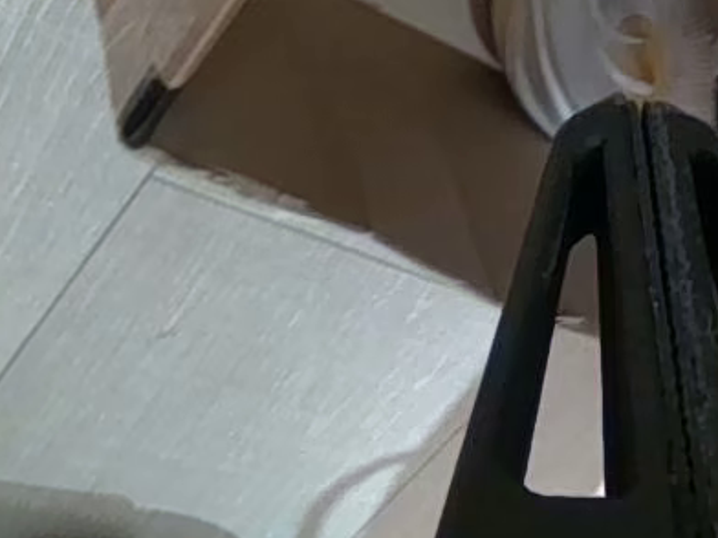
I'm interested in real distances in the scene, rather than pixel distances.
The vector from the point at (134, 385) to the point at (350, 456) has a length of 11.3 cm.
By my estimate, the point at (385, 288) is 48.2 cm from the camera.
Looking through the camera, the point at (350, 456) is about 54.9 cm away.
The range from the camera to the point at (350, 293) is 47.9 cm.
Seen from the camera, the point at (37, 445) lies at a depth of 49.2 cm.
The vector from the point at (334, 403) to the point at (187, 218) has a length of 12.6 cm.
